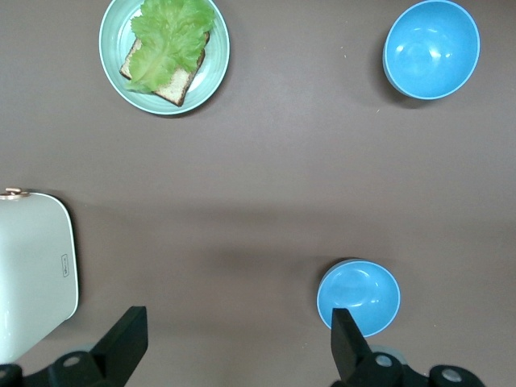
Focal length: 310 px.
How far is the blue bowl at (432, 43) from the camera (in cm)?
44.8
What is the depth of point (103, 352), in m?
0.114
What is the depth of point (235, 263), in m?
0.554
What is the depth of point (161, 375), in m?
0.594
